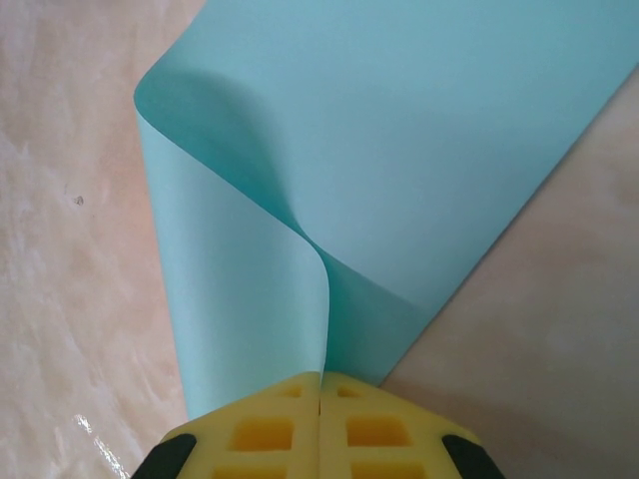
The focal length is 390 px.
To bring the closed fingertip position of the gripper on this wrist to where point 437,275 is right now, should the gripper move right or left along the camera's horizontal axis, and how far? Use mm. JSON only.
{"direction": "right", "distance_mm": 23}

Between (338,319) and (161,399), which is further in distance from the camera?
(161,399)

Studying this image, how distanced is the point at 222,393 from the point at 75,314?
8.3cm

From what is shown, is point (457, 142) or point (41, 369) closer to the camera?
point (457, 142)

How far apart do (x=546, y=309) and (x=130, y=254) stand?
0.121m

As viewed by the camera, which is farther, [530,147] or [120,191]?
[120,191]

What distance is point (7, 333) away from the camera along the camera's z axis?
176mm

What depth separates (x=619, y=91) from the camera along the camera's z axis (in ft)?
0.217

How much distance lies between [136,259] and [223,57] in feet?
0.231

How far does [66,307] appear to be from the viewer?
15.1 cm

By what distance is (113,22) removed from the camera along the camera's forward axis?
13.2cm

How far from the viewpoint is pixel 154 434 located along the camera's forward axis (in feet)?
0.418

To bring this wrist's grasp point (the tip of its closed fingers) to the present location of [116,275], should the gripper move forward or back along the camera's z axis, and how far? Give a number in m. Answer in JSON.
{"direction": "forward", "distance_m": 0.042}

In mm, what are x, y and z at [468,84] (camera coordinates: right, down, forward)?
(28, -30, 74)

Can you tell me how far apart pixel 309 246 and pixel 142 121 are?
6.5 centimetres

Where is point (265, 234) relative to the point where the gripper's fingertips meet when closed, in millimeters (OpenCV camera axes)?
(-14, -38, 2)

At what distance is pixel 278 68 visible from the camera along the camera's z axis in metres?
0.093

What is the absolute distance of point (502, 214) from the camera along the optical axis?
0.074 metres

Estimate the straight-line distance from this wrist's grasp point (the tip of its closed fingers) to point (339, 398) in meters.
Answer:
0.018

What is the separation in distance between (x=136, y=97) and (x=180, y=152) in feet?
0.092

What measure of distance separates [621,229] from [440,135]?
0.035 m

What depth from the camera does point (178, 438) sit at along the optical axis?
0.205 ft

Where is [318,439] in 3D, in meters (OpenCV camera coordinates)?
(0.000, 0.031, 0.062)

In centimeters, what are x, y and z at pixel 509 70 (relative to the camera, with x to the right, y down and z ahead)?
(3.5, -3.2, 7.1)

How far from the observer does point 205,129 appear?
103 millimetres

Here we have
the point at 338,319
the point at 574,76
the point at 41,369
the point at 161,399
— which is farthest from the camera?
the point at 41,369

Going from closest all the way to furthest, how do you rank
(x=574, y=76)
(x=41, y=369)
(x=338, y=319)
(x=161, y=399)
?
(x=574, y=76) → (x=338, y=319) → (x=161, y=399) → (x=41, y=369)
